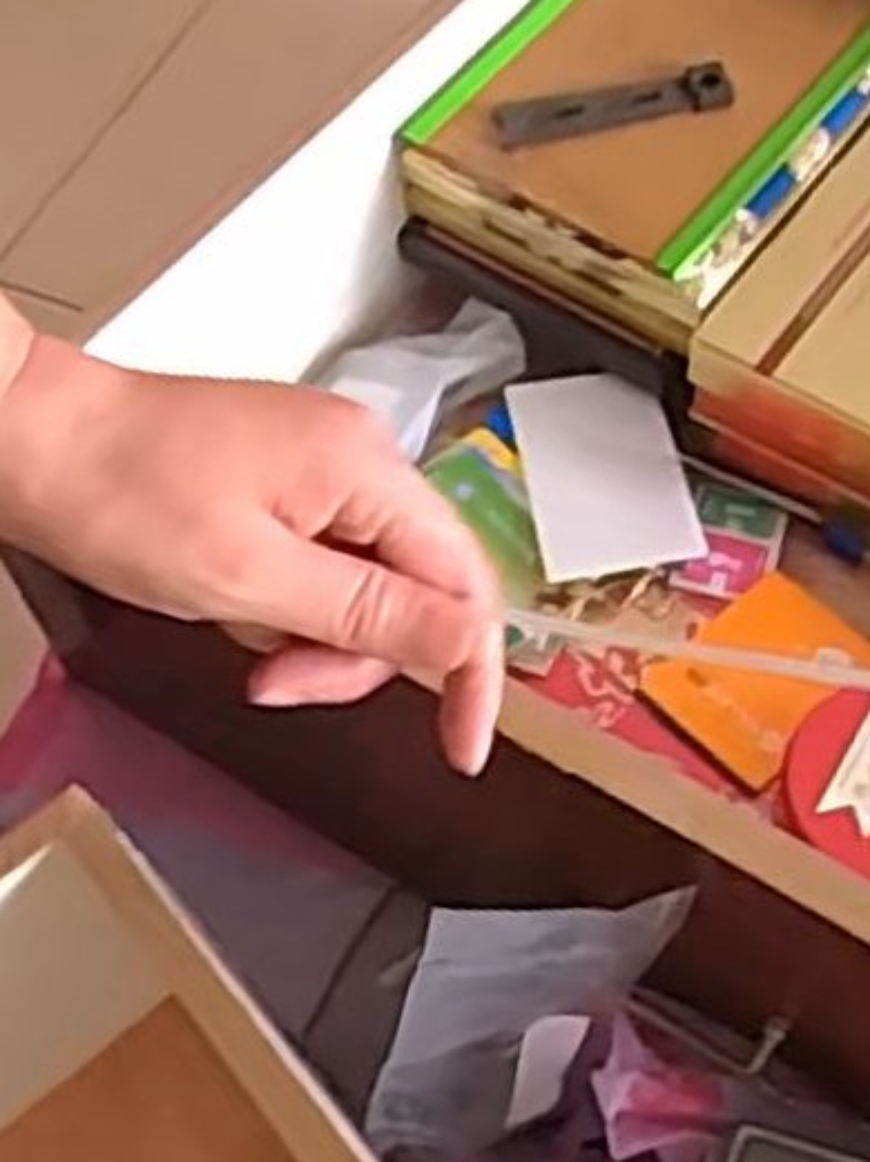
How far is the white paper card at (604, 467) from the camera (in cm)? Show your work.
Edge pixels: (580, 376), (625, 573)
Real size ~ 7.8 cm
Apparent size = sqrt((625 - 580)**2 + (573 - 376)**2) = 202 px
Focal length ~ 1680 px
Depth = focal length * real size / apparent size = 1680 * 7.8 / 202 = 64.9 cm
